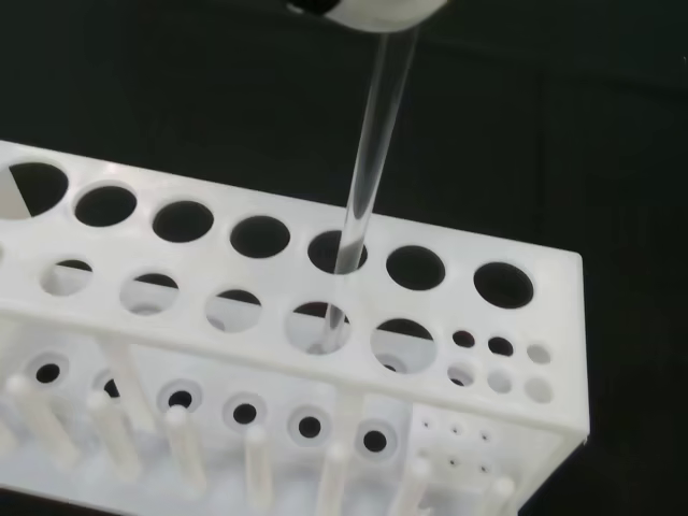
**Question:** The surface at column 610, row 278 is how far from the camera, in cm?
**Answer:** The surface at column 610, row 278 sits about 35.0 centimetres away.

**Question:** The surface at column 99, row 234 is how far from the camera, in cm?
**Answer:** The surface at column 99, row 234 sits about 22.9 centimetres away.

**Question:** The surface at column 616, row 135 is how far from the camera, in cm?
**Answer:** The surface at column 616, row 135 sits about 42.0 centimetres away.

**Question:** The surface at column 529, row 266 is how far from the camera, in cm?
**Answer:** The surface at column 529, row 266 sits about 23.5 centimetres away.

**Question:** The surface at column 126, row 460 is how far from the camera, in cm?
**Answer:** The surface at column 126, row 460 sits about 24.7 centimetres away.

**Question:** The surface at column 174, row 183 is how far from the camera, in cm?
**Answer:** The surface at column 174, row 183 sits about 24.6 centimetres away.

